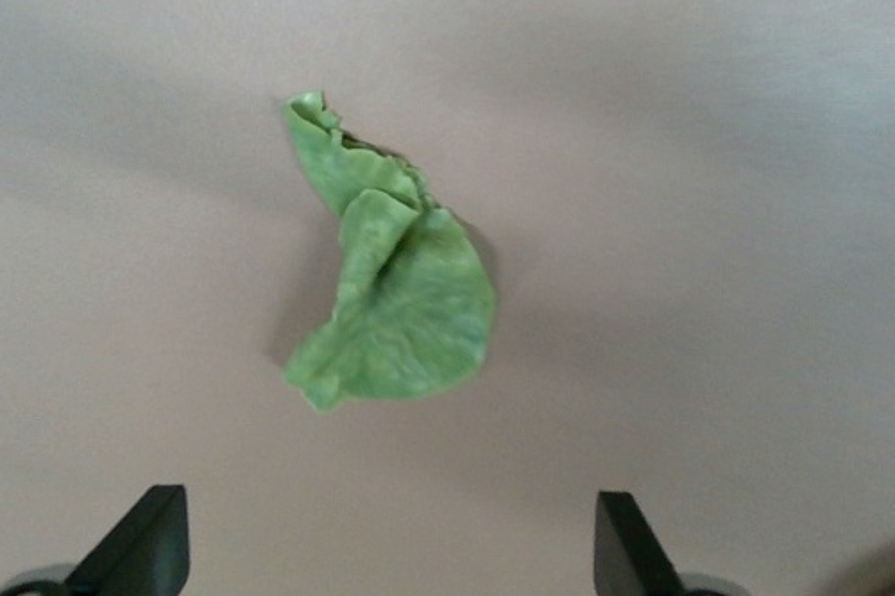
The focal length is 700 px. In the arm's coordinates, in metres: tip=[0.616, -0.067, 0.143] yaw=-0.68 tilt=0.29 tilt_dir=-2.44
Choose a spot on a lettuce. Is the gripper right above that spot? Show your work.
Lettuce: at (387, 276)
Where the gripper would land: (430, 288)
Error right in the picture: about -0.018 m
Error up in the picture: about 0.005 m
Picture right, in the arm's axes = (cos(yaw), sin(yaw)) = (cos(-0.68), sin(-0.68)) = (0.778, -0.629)
Picture up, in the arm's axes = (-sin(yaw), cos(yaw)) = (0.629, 0.778)
Move = error right * picture right + error up * picture up = -0.018 * (0.778, -0.629) + 0.005 * (0.629, 0.778) = (-0.011, 0.015) m
Goal = tip + move = (0.616, -0.067) + (-0.011, 0.015) = (0.605, -0.052) m
Distance to move = sqrt((-0.011)^2 + 0.015^2) = 0.019 m
Lined up (within 0.02 m)? 0.019 < 0.02, so yes
